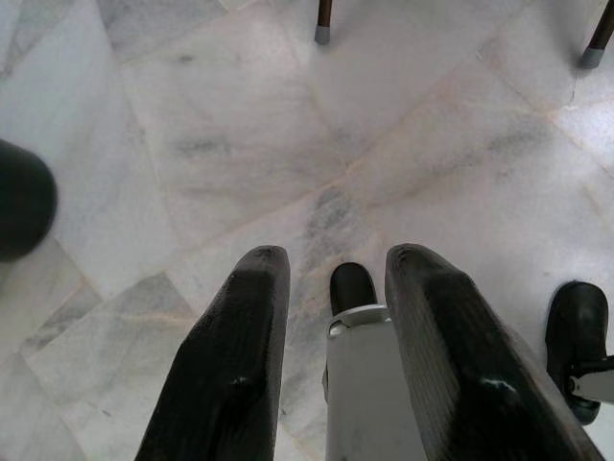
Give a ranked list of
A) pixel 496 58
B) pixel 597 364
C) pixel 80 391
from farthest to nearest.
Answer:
1. pixel 80 391
2. pixel 496 58
3. pixel 597 364

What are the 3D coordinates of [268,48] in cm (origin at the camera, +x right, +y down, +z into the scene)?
(-7.1, -32.8, 69.7)

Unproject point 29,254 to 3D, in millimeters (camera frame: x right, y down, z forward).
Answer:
(-557, 46, 776)

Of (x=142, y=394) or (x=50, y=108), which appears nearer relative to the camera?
(x=142, y=394)

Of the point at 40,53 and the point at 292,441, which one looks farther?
the point at 40,53

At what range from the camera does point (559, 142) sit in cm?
59.7

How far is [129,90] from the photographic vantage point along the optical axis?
75.2 centimetres

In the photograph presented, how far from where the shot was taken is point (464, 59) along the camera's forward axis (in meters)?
0.631

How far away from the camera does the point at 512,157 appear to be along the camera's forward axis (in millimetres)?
607

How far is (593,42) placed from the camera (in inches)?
22.52

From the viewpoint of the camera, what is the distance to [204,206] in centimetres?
69.5

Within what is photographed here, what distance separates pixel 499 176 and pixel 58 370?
34.15 inches

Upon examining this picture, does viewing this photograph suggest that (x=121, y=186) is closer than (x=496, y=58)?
No

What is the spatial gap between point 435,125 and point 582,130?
0.221 metres

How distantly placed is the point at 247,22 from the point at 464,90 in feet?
1.328

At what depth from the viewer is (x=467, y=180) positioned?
61.6cm

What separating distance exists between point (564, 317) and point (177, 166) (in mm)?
679

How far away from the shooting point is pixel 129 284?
718 millimetres

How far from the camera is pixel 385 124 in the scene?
0.645 metres

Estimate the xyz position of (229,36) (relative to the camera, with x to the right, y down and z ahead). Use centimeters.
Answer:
(-14.3, -36.0, 71.5)

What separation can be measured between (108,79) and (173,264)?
398 mm

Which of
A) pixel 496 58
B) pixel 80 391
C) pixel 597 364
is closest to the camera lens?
pixel 597 364

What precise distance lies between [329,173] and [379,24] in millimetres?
270
